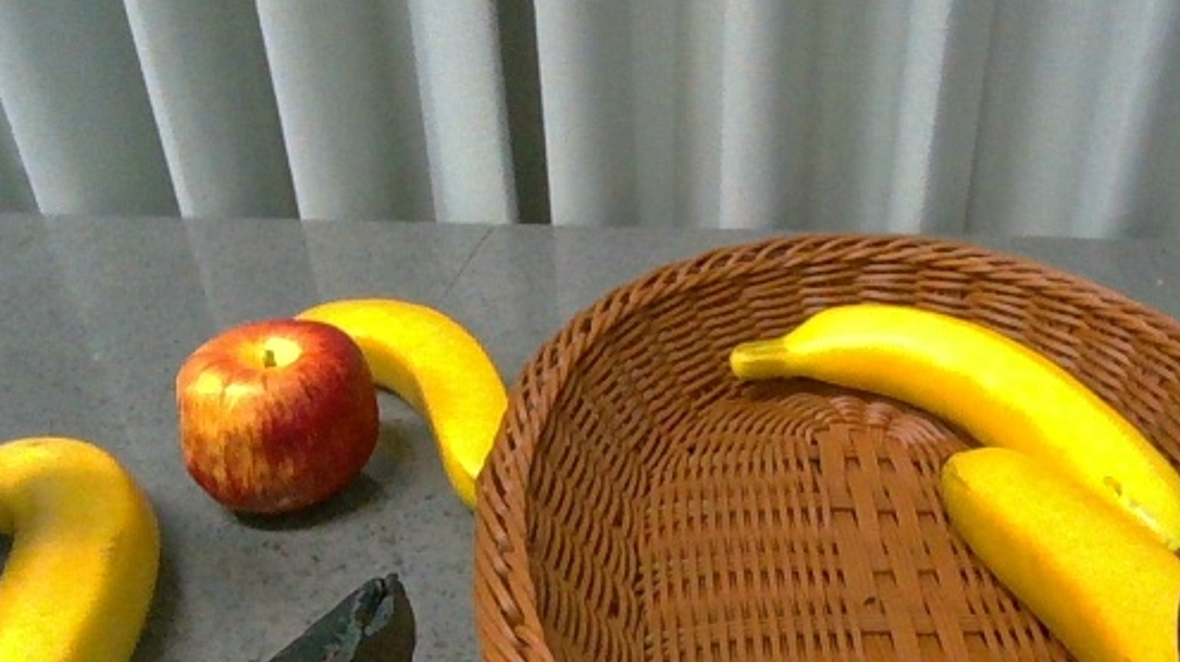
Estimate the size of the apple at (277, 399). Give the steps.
Actual span ≈ 7.4 cm
Edges: (277, 320), (277, 513)
Span in the image = 513 − 320 = 193 px
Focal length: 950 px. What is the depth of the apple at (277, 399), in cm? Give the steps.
Depth = focal length × actual span / span in the image = 950 × 7.4 / 193 = 36.4 cm
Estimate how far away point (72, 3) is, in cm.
59.9
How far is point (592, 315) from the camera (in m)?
0.369
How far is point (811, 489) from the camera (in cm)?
36.2
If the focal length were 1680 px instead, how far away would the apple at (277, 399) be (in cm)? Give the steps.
Depth = focal length × actual span / span in the image = 1680 × 7.4 / 193 = 64.4 cm
